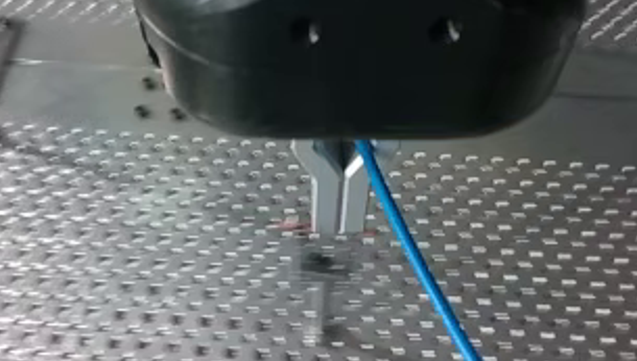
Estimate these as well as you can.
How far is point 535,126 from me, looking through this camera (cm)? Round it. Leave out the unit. 53
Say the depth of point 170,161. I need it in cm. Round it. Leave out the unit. 50
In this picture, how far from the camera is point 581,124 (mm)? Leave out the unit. 529
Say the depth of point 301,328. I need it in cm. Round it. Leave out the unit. 43
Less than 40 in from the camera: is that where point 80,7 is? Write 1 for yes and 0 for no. 1
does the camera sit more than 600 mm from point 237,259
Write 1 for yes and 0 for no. 0
